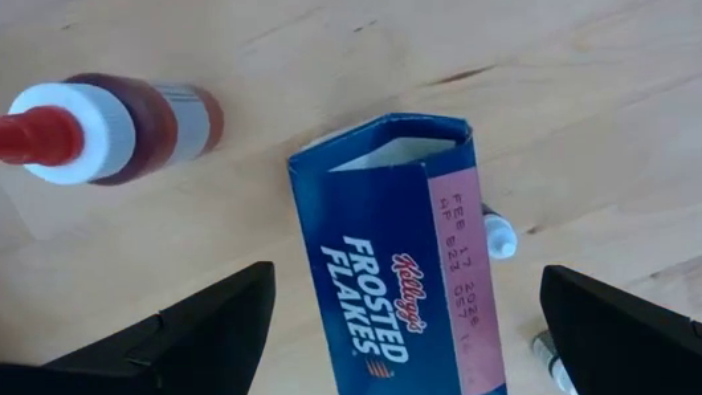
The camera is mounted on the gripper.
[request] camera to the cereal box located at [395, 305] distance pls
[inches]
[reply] 3.8 inches
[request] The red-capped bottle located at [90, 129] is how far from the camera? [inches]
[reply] 4.6 inches
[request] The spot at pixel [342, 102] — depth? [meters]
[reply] 0.208 meters
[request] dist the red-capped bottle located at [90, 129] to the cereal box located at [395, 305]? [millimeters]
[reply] 92 millimeters
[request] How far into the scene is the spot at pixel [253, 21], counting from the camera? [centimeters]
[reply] 20.0 centimeters
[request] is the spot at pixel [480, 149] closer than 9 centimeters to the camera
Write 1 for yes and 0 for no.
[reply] 0
